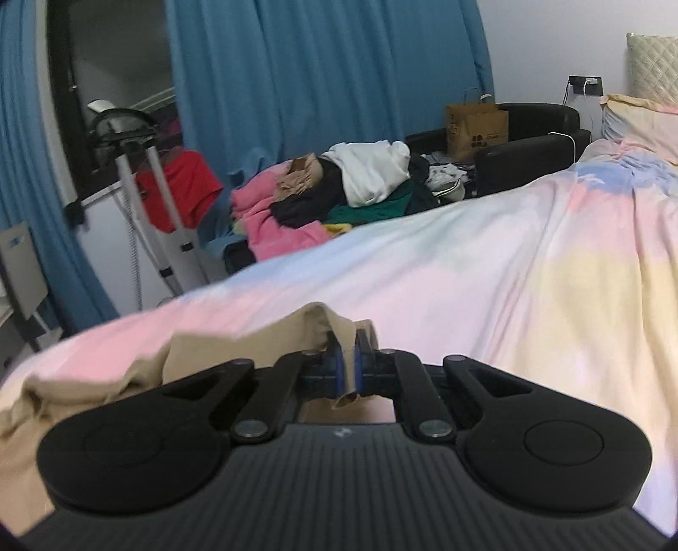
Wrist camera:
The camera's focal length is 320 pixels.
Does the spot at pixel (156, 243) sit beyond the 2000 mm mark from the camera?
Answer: No
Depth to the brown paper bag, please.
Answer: Around 1262 mm
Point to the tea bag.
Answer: I can't answer that: there isn't a tea bag in the photo.
